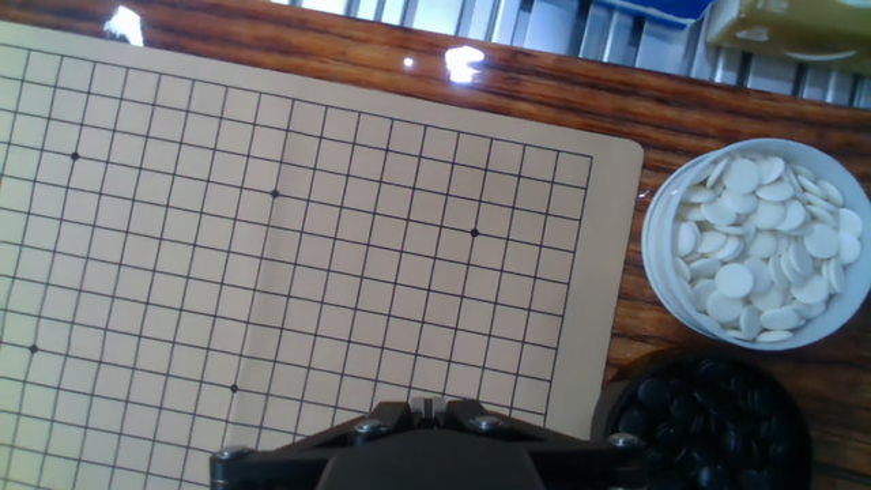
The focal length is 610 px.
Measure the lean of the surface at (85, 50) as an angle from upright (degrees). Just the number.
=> 90
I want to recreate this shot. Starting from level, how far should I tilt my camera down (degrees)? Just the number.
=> 88
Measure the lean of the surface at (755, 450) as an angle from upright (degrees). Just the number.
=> 79
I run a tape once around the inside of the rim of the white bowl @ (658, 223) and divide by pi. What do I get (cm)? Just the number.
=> 12.3
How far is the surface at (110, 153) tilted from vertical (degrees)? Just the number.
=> 90
